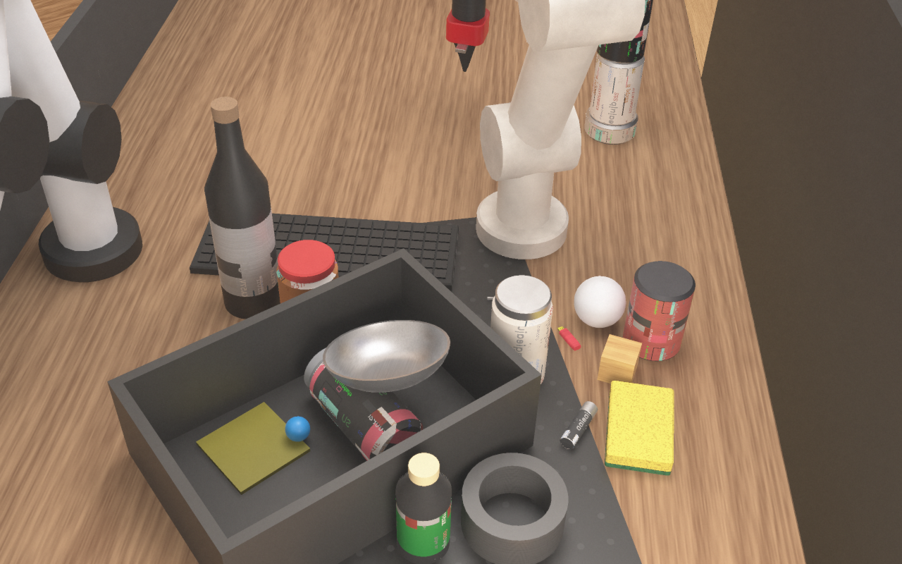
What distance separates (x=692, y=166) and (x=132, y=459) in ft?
3.122

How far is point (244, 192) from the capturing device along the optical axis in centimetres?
117.1

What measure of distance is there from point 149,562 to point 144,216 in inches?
23.33

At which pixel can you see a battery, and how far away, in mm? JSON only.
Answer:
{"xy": [578, 425], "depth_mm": 1150}

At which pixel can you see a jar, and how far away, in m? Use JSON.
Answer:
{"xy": [361, 411], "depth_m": 1.091}

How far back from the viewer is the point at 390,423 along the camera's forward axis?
1.072 meters

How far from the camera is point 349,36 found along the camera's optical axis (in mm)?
1874

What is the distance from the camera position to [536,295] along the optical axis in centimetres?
113.6

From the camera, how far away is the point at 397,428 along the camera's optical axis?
1072mm

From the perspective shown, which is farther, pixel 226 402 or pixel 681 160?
pixel 681 160

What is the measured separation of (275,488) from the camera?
1.092m

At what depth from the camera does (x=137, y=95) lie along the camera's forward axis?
5.576 ft

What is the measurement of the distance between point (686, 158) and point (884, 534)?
0.682 metres

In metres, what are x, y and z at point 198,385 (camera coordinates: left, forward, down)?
(0.284, 1.117, 0.116)

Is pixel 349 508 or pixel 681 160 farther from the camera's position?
pixel 681 160

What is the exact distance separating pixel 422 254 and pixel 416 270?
188 mm

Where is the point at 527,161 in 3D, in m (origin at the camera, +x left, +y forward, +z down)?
(-0.100, 1.297, -0.157)

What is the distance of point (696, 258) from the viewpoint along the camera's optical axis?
1.408 metres
